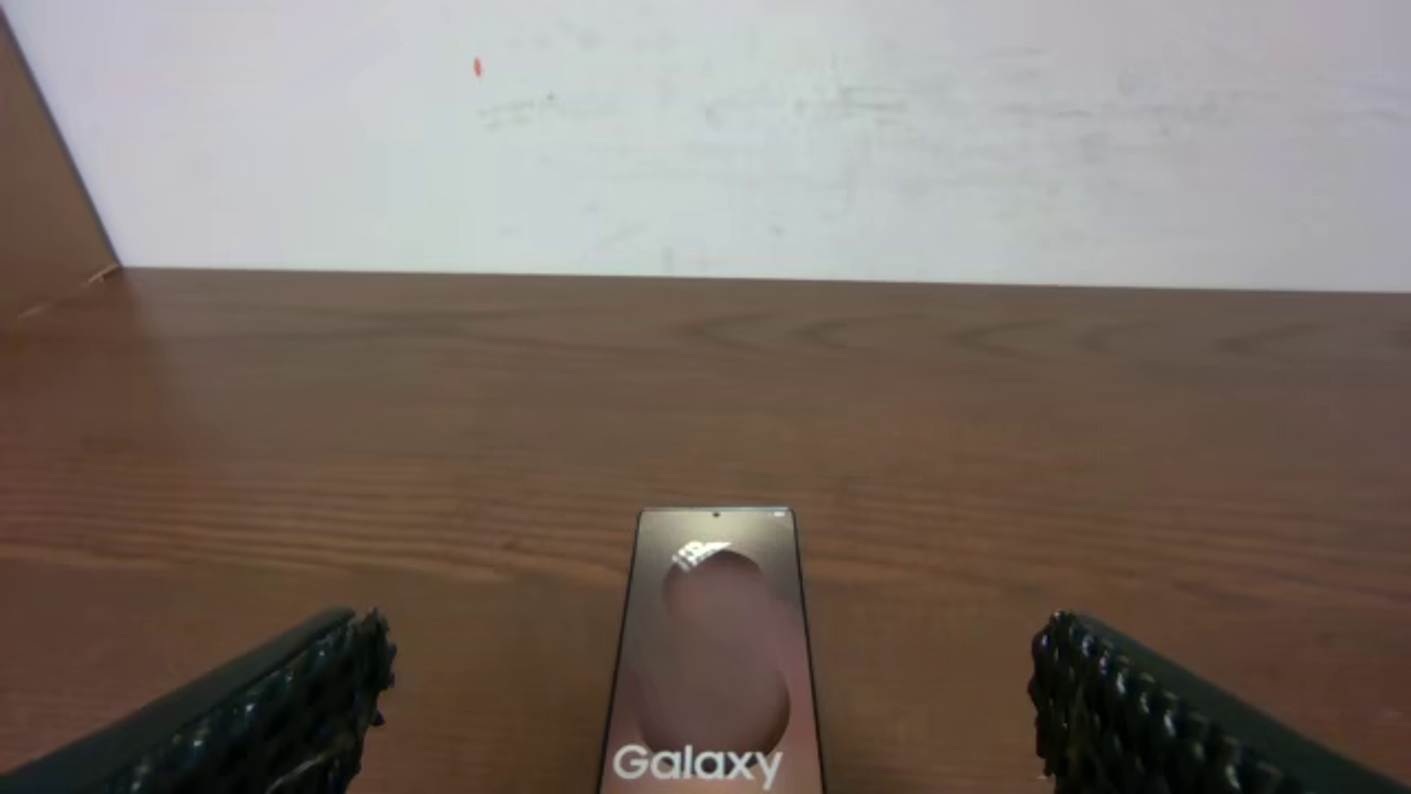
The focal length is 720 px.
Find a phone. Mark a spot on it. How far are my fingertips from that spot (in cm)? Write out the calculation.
Where the fingertips would meet: pixel (704, 651), depth ≈ 9.5 cm
Phone: pixel (713, 709), depth ≈ 25.9 cm
Ahead = object depth − fingertip depth = 25.9 − 9.5 = 16.4 cm
Right of the fingertips ≈ 0.2 cm
Down from the fingertips ≈ 7.9 cm
Straight-line distance = √(ahead² + right² + down²) = √(16.4² + 0.2² + 7.9²) = 18.2 cm
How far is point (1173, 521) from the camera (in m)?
0.36
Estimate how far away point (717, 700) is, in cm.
26.2
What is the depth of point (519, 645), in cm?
29.5
